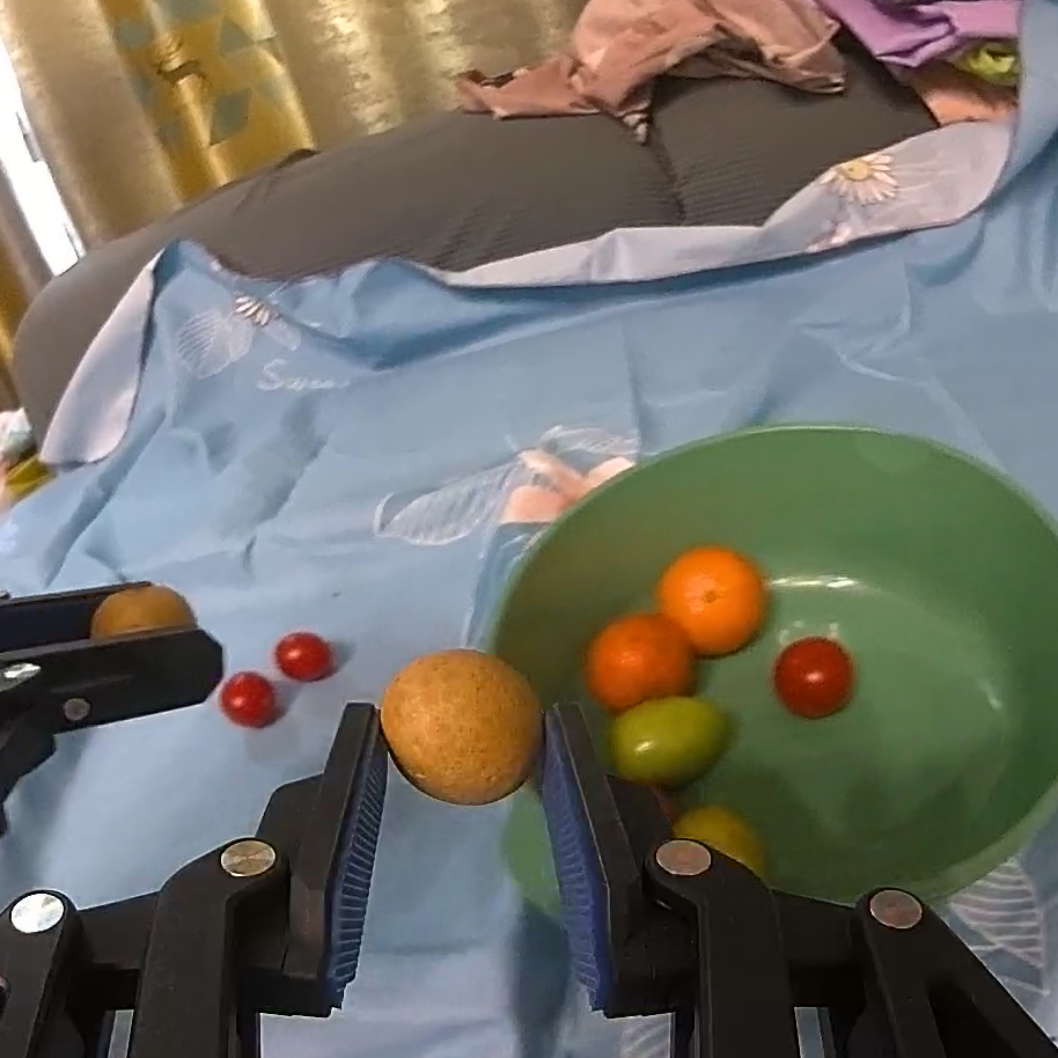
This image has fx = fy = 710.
Operator: width of the yellow fruit located at (464, 720) in mm? Spell it out.
Robot: Twenty-five millimetres.
Operator: Say the depth of the shiny red tomato located at (245, 699). In mm, please. Spell it out.
Robot: Three hundred thirty-one millimetres.
Operator: Is the green bowl located at (960, 601) nearer the camera than the yellow fruit located at (464, 720), or is it the reverse?
Robot: The yellow fruit.
